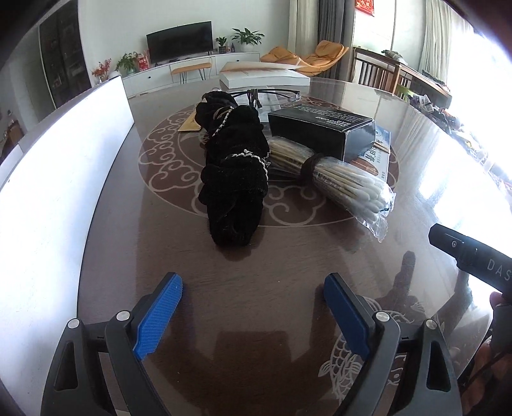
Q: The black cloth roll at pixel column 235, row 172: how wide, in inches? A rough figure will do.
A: 2 inches
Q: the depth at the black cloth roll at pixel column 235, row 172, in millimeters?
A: 125 millimeters
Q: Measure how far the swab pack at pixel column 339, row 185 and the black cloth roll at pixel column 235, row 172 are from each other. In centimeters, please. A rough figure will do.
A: 8 centimeters
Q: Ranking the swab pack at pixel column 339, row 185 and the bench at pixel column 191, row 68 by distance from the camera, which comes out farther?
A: the bench
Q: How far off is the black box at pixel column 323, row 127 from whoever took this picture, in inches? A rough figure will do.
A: 6 inches
